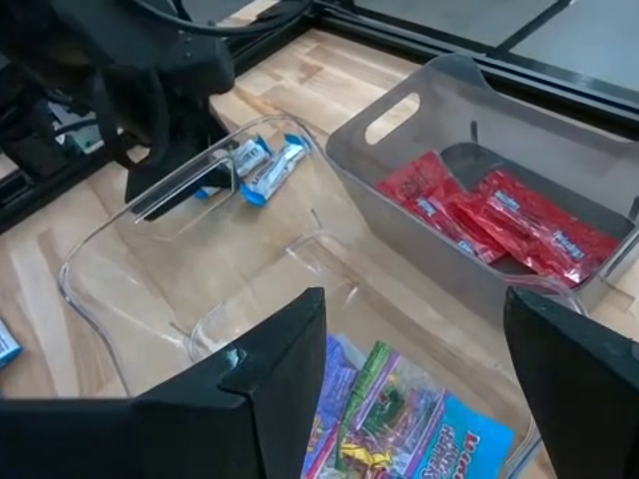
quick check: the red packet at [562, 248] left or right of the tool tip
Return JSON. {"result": "right"}
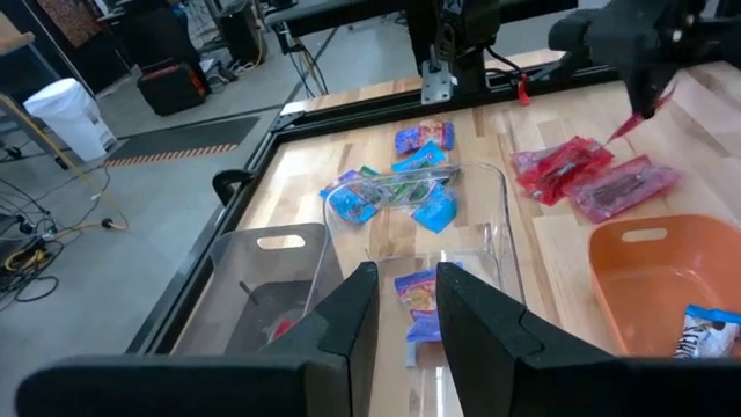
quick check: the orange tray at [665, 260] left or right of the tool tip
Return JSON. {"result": "right"}
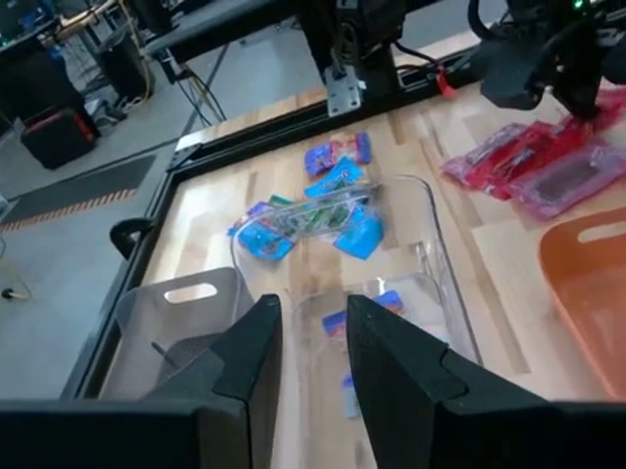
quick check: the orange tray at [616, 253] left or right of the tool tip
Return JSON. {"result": "right"}
